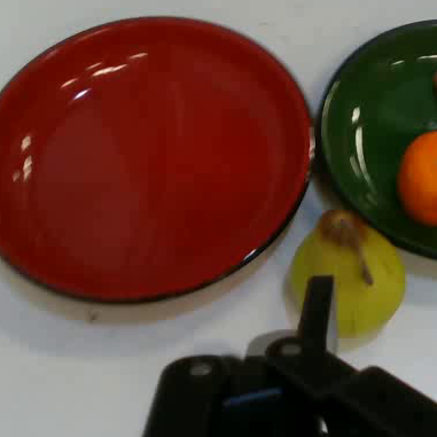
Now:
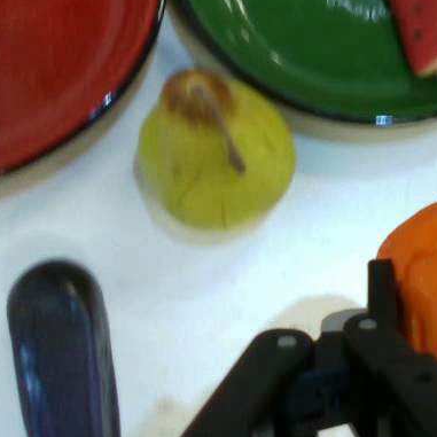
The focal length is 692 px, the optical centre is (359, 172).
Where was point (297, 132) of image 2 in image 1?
[408, 270]
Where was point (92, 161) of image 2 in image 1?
[253, 285]
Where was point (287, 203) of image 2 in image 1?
[398, 323]
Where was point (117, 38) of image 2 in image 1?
[276, 195]
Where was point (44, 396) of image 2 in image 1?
out of view
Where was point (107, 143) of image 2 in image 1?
[264, 273]
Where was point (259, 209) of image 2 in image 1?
[381, 321]
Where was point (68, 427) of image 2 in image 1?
out of view
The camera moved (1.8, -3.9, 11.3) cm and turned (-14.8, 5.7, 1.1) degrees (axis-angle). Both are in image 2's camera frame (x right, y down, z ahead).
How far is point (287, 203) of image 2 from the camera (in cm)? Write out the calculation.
Match in image 1: (398, 323)
Lens distortion: small
Without the rotation = (398, 323) rotated by (14.8, -5.7, -1.1) degrees = (330, 142)
Parallax in y = 142 - 203 = -61 px
Pixels from centre = 142 - 172 = -30 px
Depth = (focal length * move down - pixels from centre * move ahead) / parallax = (692 * (-3.9) - (-30) * 11.3) / (-61) = (-2698.8 - (-339)) / (-61) = -2359.8 / (-61) = 38.7 cm
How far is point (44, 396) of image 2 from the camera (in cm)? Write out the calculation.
Match in image 1: out of view, so can't triangulate
Estimated depth ≈ 31.6 cm
